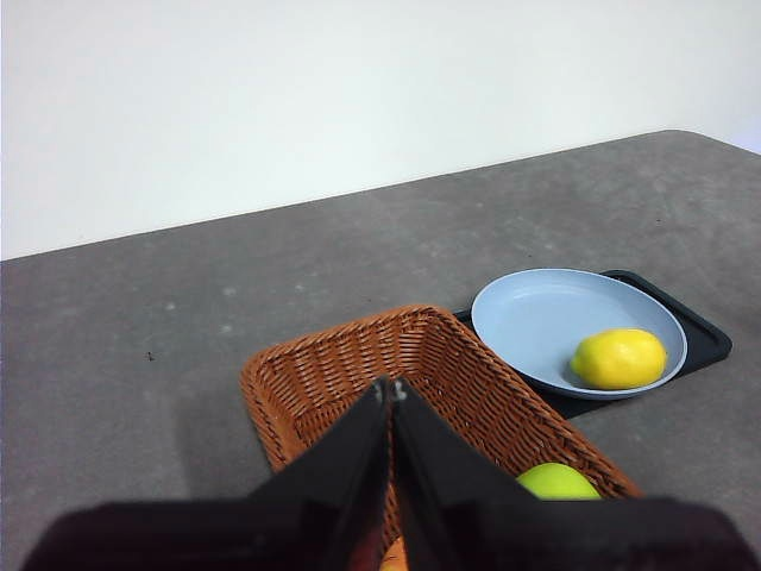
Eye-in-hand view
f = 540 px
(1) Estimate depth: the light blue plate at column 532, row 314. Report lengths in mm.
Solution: Close to 585 mm.
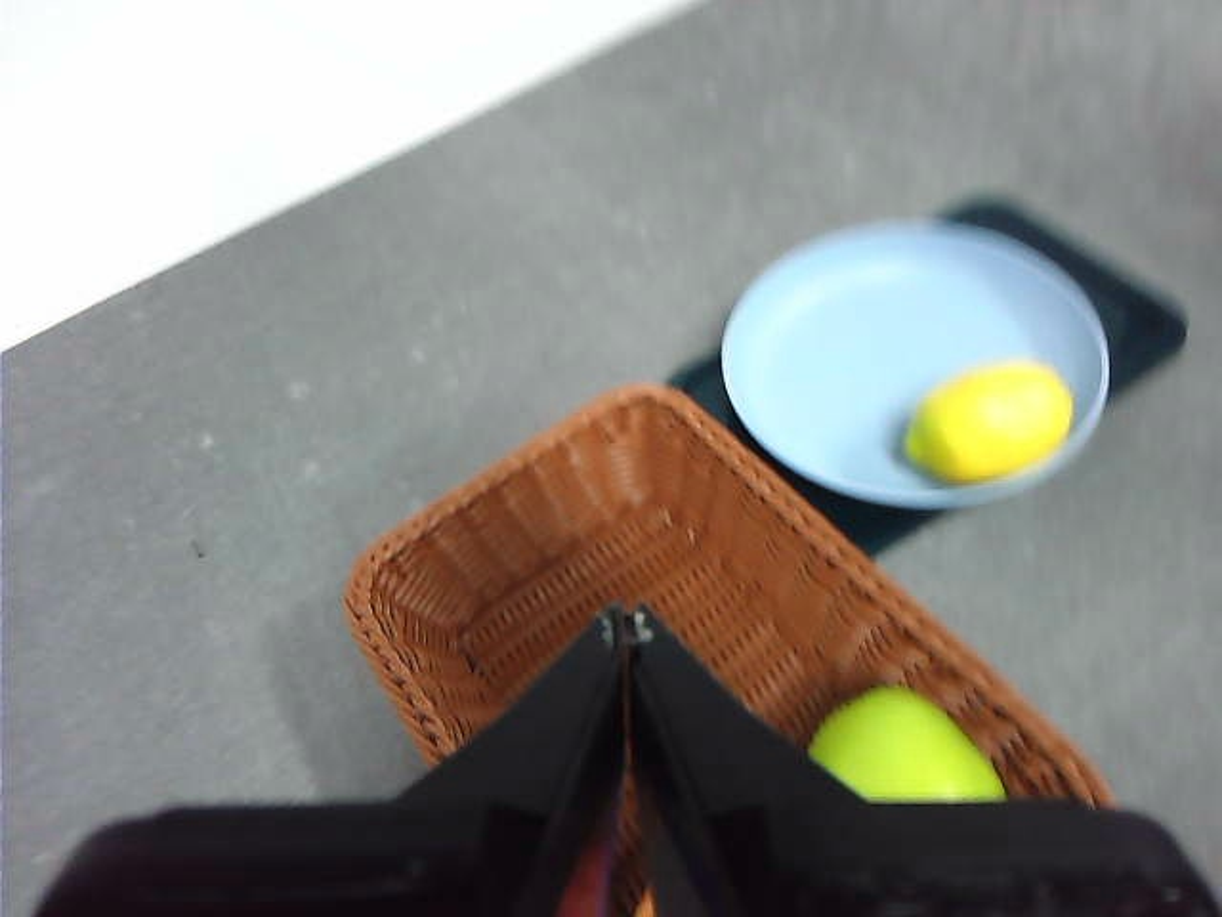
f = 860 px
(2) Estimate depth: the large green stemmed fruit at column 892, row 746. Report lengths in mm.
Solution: Close to 310 mm.
